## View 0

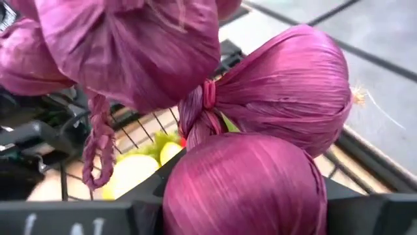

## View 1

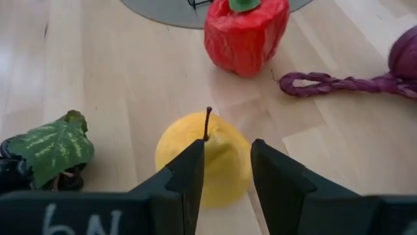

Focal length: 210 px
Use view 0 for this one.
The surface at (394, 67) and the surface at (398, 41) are 1.1 ft apart.
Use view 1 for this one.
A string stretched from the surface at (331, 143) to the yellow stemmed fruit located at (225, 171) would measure 0.4 ft.
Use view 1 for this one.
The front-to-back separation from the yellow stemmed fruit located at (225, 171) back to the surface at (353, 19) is 0.4 ft.
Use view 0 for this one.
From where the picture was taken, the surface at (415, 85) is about 4.3 ft away.
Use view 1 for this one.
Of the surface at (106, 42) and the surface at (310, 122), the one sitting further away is the surface at (106, 42).
